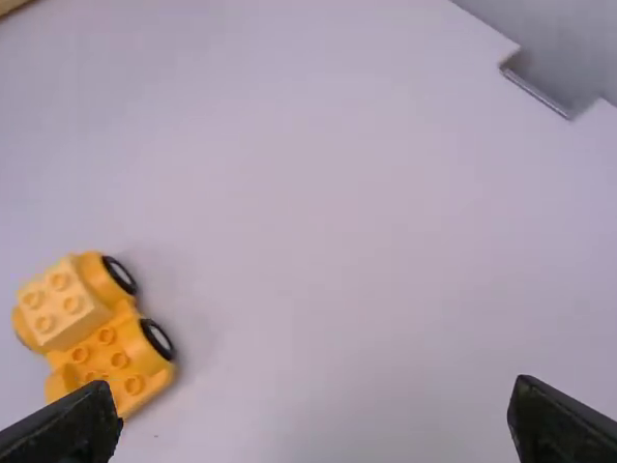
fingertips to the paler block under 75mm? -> no
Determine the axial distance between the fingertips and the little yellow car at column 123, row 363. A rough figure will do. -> 92mm
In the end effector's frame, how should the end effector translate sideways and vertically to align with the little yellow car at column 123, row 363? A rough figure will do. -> left 97mm, down 69mm
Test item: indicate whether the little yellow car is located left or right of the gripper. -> left
